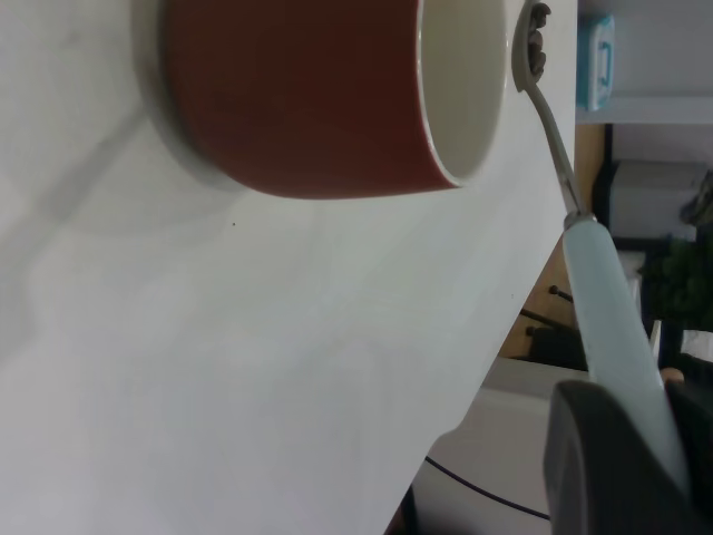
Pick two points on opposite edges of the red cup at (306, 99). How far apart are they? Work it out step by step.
Real span ≈ 11.3 cm
Endpoints: (174, 99), (501, 99)
Span in the image = 501 − 174 = 327 px
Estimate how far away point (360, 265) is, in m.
0.36
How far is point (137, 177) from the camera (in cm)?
21.8
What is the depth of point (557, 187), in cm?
77.4
